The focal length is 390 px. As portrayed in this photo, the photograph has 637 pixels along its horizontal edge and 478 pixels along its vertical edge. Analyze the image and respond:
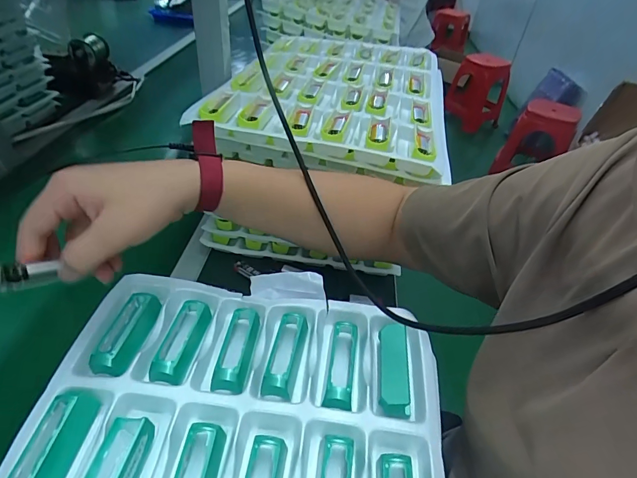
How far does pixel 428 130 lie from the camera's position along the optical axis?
0.516 m

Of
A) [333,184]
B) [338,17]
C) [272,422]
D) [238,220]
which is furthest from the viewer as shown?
[338,17]

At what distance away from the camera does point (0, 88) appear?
2.750 feet

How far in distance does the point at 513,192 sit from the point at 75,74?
1135 mm

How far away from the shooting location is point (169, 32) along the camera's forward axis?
192.3 centimetres

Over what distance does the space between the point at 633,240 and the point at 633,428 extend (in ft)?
0.339

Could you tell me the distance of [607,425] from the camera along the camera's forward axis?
196 millimetres

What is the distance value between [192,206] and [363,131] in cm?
27.6

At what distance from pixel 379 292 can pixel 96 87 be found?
3.177ft

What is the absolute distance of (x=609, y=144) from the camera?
26.0 cm

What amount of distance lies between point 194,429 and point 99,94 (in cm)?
107.6

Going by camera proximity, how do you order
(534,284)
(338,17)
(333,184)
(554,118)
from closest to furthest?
(534,284)
(333,184)
(338,17)
(554,118)

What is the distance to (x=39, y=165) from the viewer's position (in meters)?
1.179

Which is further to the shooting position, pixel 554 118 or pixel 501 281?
pixel 554 118

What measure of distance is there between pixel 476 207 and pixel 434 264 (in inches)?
2.81

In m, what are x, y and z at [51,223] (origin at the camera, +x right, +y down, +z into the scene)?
(-0.197, -0.012, 0.284)

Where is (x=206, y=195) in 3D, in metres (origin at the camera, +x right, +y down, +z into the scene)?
(-0.098, -0.038, 0.339)

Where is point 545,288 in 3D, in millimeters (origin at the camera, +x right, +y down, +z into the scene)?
(158, 34, 269)

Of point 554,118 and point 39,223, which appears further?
point 554,118

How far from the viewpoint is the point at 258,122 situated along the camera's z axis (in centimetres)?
47.7

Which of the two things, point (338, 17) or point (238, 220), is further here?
point (338, 17)

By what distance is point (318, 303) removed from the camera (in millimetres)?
391

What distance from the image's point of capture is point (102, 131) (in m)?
1.161
